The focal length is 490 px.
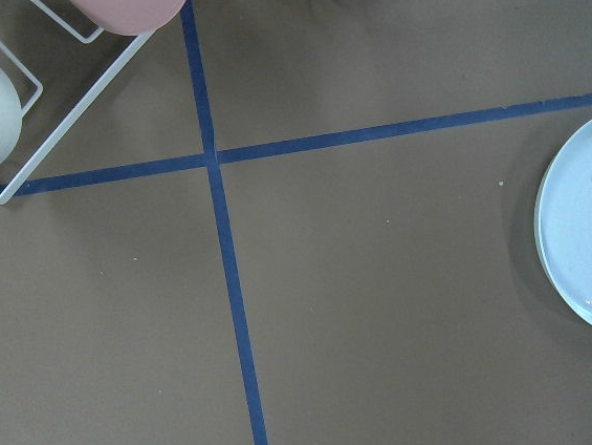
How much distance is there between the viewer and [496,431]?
0.387 meters

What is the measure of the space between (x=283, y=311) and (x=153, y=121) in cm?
17.0

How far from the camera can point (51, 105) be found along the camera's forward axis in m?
0.346

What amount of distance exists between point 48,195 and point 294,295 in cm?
19.3

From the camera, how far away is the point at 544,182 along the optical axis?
1.249 feet

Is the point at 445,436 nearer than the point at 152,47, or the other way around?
the point at 152,47

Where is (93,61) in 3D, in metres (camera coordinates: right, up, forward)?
(-0.146, 0.116, 0.350)

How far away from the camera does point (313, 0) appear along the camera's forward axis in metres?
0.371

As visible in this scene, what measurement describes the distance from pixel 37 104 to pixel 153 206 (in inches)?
4.27

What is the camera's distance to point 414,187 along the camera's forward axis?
380 millimetres

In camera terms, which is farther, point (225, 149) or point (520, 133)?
point (520, 133)

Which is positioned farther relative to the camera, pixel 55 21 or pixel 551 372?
pixel 551 372

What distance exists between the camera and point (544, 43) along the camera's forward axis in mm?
393

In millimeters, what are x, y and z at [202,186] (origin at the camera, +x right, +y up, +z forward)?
(-69, 27, 360)

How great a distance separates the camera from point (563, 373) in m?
0.394

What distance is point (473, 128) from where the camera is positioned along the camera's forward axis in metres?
0.386

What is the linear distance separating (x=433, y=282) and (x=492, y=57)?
7.27 inches

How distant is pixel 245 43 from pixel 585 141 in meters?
0.278

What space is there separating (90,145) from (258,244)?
0.462 feet

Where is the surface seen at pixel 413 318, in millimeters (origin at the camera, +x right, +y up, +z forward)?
(91, -74, 379)

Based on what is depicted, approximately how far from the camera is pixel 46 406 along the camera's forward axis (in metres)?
0.347
